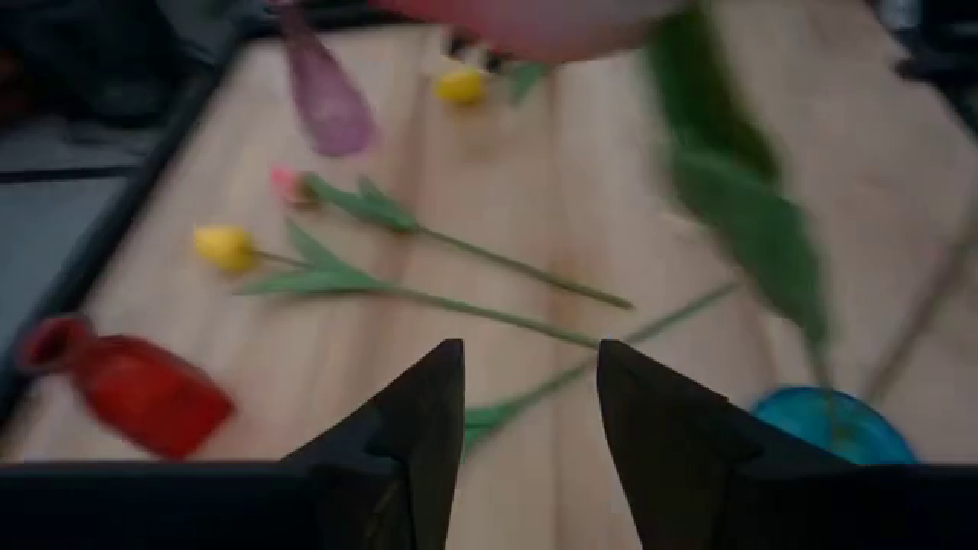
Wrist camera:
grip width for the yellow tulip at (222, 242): 46 millimetres
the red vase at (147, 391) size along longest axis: 116 millimetres
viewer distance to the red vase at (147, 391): 287 millimetres
